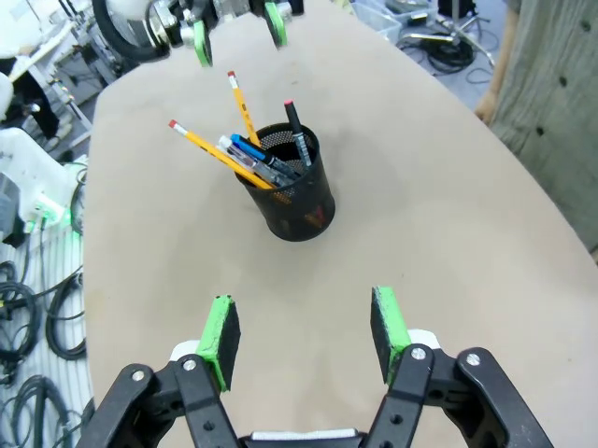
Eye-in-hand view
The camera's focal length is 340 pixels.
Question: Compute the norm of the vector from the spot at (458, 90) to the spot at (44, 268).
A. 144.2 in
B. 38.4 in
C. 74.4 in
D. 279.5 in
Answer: C.

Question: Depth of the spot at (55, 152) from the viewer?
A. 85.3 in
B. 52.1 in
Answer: A.

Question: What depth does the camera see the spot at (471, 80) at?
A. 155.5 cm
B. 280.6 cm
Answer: A.

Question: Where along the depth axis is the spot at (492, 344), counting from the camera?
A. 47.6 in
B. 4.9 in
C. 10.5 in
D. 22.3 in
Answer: C.

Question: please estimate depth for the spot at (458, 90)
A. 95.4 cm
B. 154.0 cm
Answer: B.

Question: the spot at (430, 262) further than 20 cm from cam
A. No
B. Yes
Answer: B.

